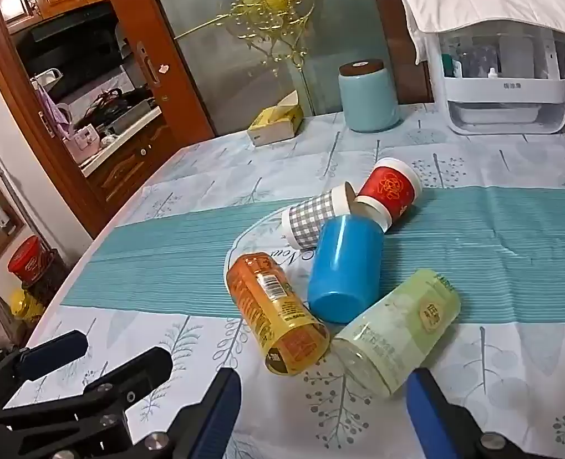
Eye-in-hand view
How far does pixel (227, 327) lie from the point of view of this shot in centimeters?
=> Approx. 37.2 cm
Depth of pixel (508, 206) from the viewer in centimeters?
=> Approx. 36.7 cm
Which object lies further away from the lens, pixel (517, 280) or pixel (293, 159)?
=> Pixel (293, 159)
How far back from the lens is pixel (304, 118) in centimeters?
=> Approx. 82.8 cm
